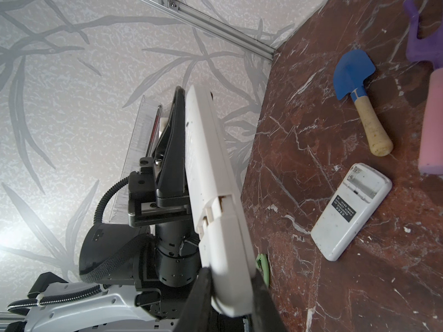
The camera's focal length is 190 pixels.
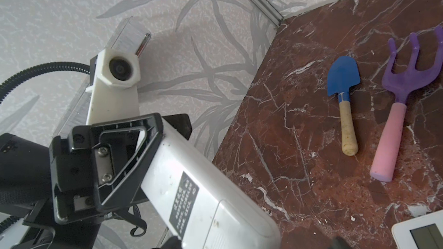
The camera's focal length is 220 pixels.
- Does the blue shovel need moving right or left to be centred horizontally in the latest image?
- Left
